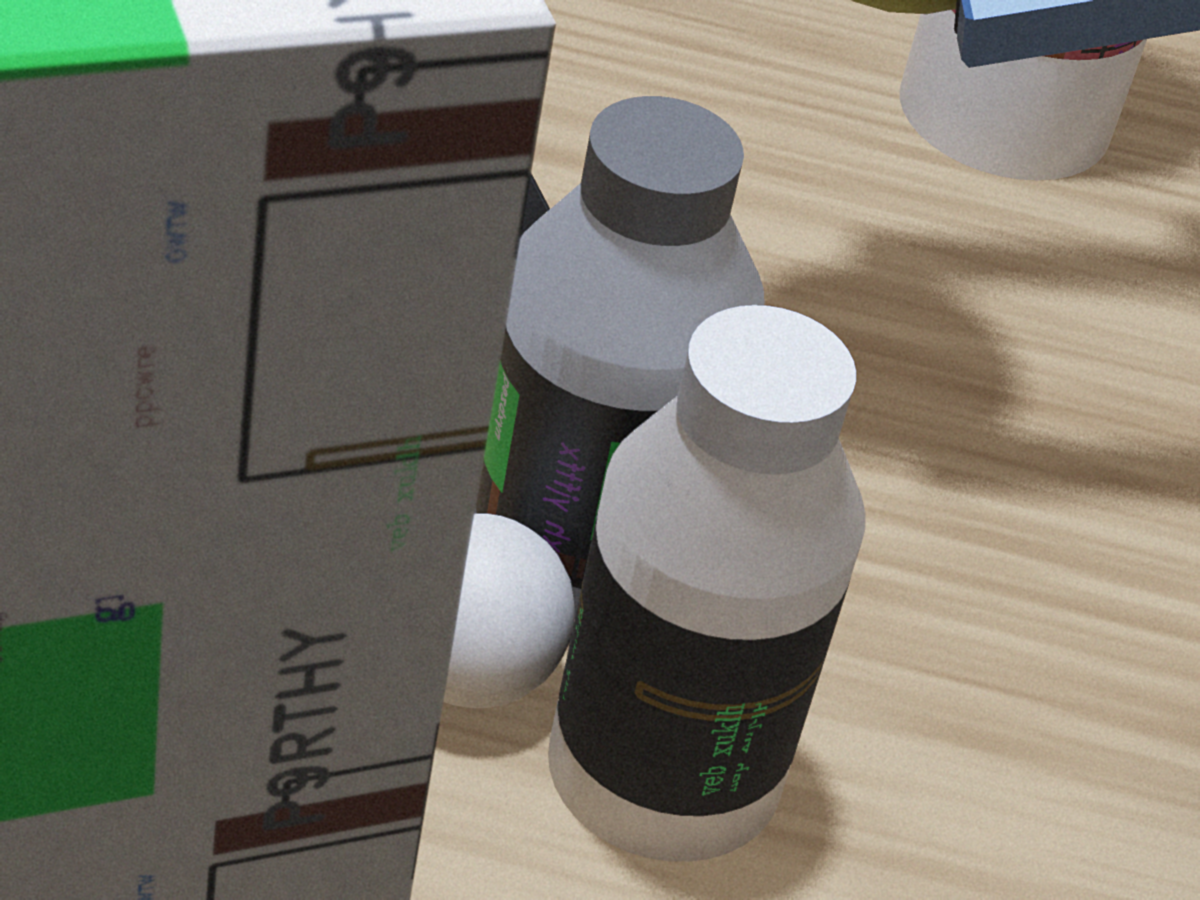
The spot at (684, 422) is at a depth of 46 centimetres.
From the camera's viewpoint, the farther of the spot at (251, 321) and the bottle at (711, 593) is the bottle at (711, 593).
The depth at the spot at (412, 651) is 29 centimetres.
The distance from the camera to the spot at (1196, 19) is 54 centimetres.
